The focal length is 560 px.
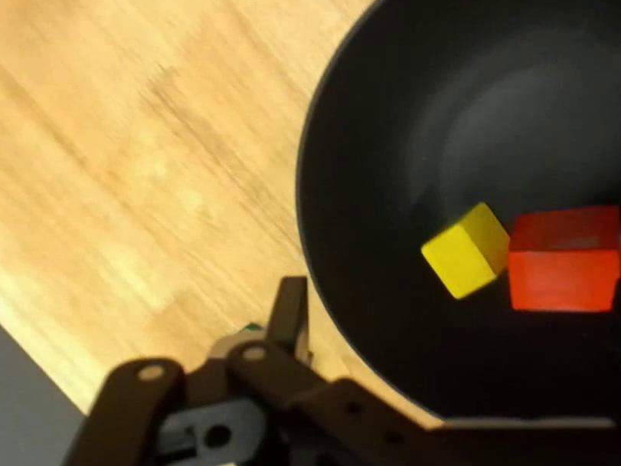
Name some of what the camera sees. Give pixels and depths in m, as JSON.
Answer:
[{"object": "black bowl", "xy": [544, 117], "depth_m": 0.219}, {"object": "red block", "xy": [563, 278], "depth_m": 0.199}, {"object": "yellow block", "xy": [459, 257], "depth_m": 0.226}]

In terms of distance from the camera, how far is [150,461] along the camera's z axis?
8.9cm

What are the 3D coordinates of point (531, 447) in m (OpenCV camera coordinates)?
(0.036, 0.035, 0.087)

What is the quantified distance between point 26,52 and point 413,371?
0.26 meters

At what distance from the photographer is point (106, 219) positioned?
1.070 feet

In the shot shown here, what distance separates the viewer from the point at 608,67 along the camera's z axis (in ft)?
0.67

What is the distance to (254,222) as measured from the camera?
0.29m

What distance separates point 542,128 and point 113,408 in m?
0.19

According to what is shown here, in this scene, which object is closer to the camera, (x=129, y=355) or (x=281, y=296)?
(x=281, y=296)

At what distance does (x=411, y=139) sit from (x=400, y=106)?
0.02 m

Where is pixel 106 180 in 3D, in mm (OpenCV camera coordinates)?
(-110, -28, 317)

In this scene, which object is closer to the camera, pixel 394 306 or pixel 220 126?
pixel 394 306

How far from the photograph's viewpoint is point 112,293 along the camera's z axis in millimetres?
342

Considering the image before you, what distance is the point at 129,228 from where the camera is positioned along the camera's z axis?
322 mm

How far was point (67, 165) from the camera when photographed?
0.32 meters

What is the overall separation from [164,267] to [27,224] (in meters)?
0.09

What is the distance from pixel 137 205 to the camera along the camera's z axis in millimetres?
314

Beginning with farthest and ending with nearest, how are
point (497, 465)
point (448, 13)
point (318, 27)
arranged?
1. point (318, 27)
2. point (448, 13)
3. point (497, 465)
